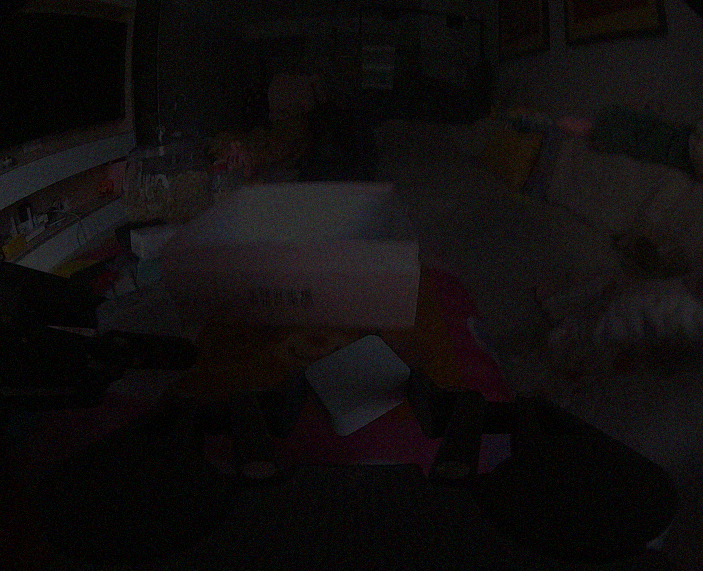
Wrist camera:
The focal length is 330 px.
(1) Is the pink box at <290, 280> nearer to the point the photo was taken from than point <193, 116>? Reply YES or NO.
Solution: YES
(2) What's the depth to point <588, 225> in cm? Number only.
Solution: 78.3
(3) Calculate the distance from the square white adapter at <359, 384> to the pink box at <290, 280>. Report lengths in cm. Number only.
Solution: 12.3
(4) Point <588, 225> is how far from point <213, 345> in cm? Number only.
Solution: 100.2
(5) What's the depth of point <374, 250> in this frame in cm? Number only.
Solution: 21.8
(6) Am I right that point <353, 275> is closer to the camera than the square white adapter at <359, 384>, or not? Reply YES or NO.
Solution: NO
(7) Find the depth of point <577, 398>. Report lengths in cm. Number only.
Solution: 14.2
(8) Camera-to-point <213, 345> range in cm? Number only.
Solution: 22.9
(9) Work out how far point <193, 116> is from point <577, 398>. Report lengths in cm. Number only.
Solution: 426.1
